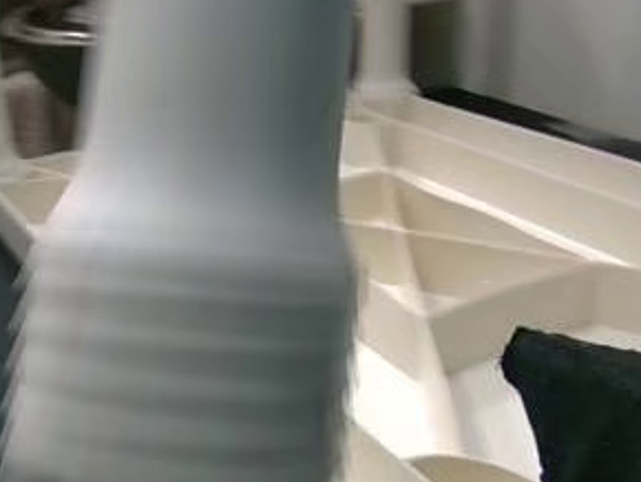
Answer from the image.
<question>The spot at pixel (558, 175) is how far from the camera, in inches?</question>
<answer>About 22.8 in.</answer>
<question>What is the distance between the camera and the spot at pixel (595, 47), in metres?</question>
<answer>About 0.792 m.</answer>
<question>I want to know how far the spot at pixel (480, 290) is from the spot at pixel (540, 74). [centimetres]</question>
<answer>About 47.7 cm.</answer>
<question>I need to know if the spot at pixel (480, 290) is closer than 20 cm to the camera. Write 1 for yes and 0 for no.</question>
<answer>0</answer>
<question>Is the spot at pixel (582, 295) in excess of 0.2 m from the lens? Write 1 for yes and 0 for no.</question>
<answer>1</answer>
